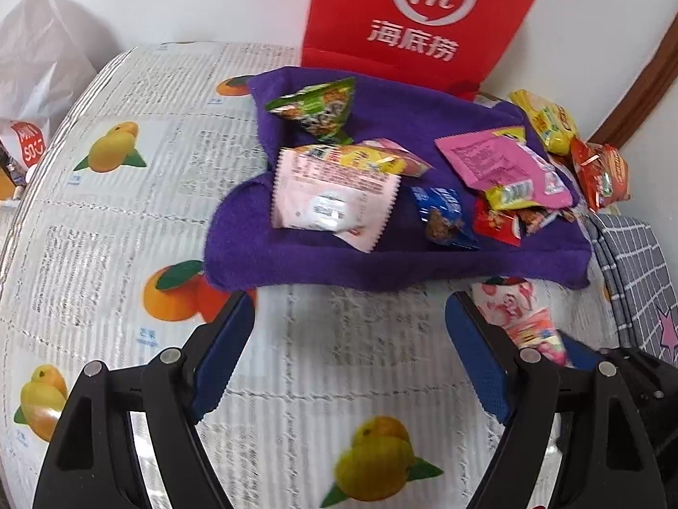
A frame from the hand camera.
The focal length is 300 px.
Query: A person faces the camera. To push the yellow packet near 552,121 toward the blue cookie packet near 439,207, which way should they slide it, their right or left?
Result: right
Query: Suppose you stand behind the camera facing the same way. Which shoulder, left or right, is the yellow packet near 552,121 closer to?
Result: right
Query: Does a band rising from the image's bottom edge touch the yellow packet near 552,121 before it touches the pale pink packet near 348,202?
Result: no
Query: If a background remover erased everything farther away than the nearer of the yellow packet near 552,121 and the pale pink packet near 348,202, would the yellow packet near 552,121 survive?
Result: no
